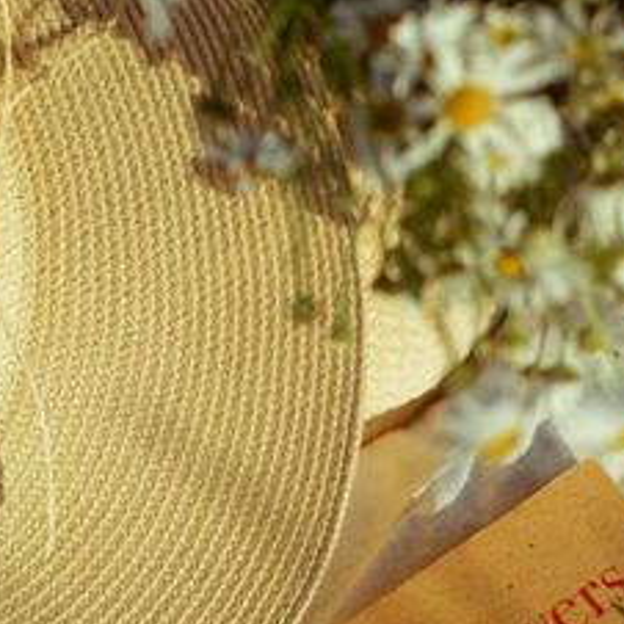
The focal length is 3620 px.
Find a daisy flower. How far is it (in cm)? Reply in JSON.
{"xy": [470, 95], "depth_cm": 91.6}
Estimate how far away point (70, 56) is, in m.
1.116
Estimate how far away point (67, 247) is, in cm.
114.6
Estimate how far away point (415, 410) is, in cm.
122.9
